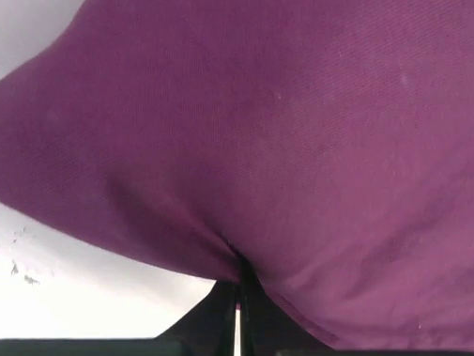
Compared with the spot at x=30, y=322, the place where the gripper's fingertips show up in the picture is higher.
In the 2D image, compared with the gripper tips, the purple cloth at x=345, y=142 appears higher.
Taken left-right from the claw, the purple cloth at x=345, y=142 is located 32 mm to the right.
